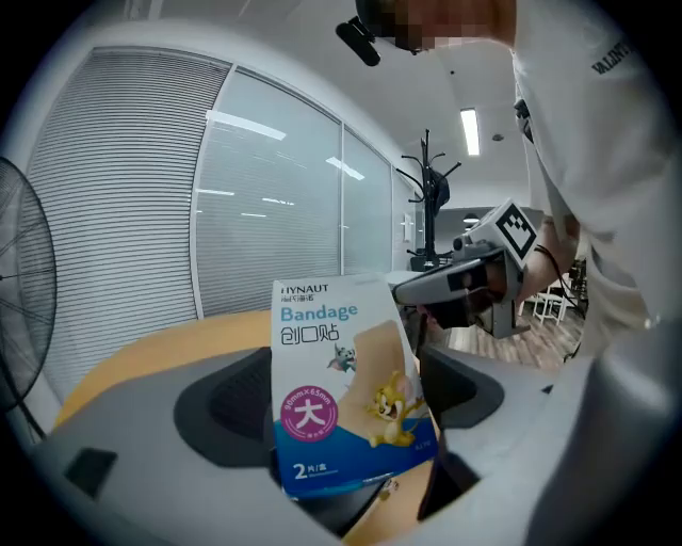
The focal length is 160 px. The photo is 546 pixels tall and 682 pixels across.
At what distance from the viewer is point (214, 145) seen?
0.59 m

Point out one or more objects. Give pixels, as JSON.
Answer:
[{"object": "bandage box", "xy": [346, 389]}]

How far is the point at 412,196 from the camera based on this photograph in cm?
292.6

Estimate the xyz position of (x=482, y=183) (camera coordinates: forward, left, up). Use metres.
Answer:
(2.610, -3.024, 1.924)

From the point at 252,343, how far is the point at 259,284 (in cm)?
52.8

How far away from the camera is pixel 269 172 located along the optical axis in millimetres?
871

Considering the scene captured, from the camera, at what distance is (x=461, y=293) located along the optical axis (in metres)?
0.14

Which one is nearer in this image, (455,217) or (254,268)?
(254,268)

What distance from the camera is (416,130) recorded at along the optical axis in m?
2.04

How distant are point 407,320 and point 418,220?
218.6 centimetres

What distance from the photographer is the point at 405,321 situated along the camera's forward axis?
2.31 meters

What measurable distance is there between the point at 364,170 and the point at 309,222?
1040 mm

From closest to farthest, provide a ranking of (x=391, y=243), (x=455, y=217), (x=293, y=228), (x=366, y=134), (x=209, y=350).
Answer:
(x=209, y=350) < (x=293, y=228) < (x=366, y=134) < (x=391, y=243) < (x=455, y=217)

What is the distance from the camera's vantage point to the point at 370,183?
172.9 centimetres

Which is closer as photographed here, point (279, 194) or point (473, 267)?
point (473, 267)

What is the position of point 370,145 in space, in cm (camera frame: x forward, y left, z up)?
(165.6, -32.1, 154.2)

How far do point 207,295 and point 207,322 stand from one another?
187 millimetres

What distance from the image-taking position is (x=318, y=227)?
4.048ft
